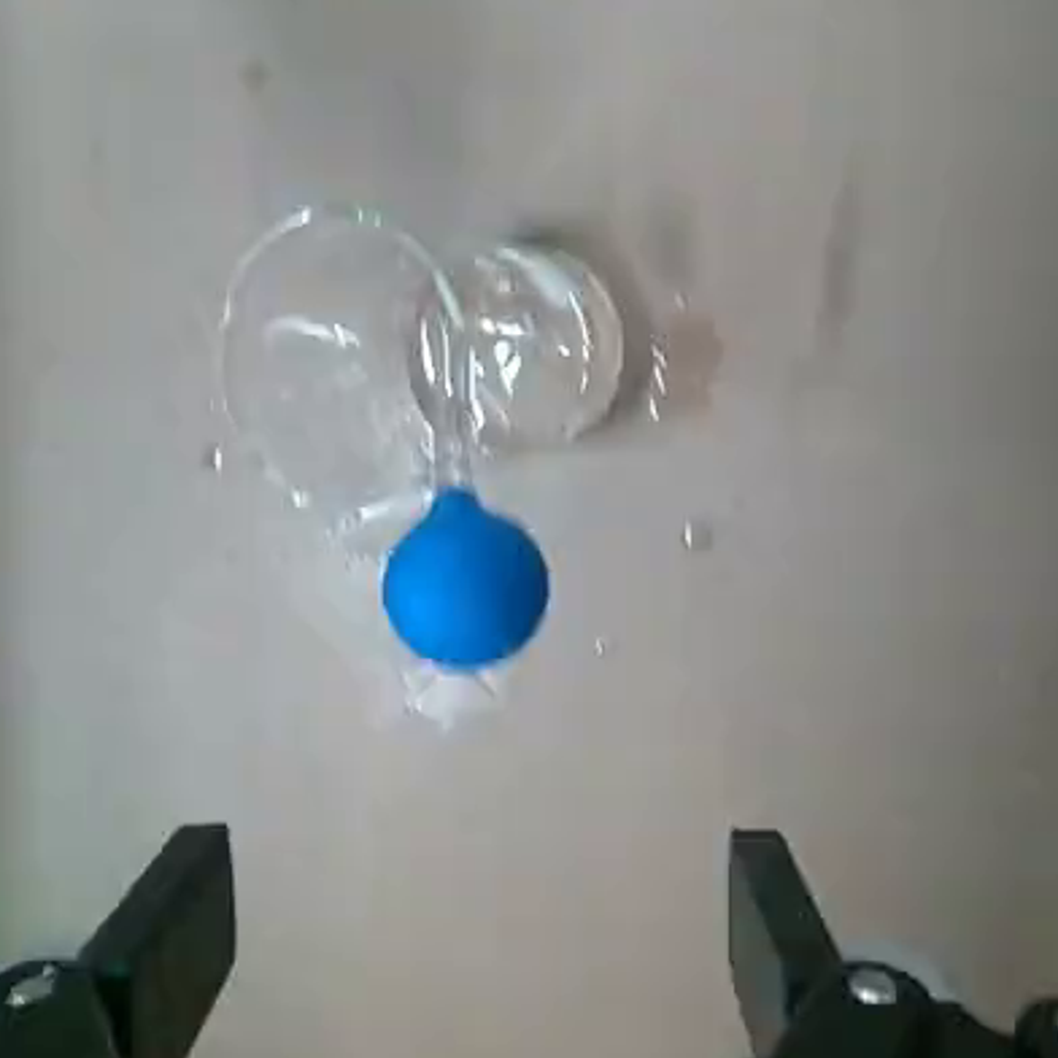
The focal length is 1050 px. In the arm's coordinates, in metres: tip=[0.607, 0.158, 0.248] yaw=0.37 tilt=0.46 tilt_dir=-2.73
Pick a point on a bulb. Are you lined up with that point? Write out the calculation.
Bulb: pixel (465, 581)
Going straight down, the gripper lands at: (826, 557)
Error right in the image ≈ -0.029 m
Error up in the image ≈ 0.030 m (measured in the arm's xy plane; from this camera angle, the point appears below the landing spot)
Image right, in the arm's axes = (cos(yaw), sin(yaw)) = (cos(0.37), sin(0.37)) = (0.932, 0.362)
Image up, in the arm's axes = (-sin(yaw), cos(yaw)) = (-0.362, 0.932)
Move = error right * image right + error up * image up = -0.029 * (0.932, 0.362) + 0.030 * (-0.362, 0.932) = (-0.038, 0.017) m
Target = tip + move = (0.607, 0.158) + (-0.038, 0.017) = (0.569, 0.175) m
Distance to move = sqrt((-0.038)^2 + 0.017^2) = 0.042 m
Lined up (within 0.02 m)? 0.042 >= 0.02, so no
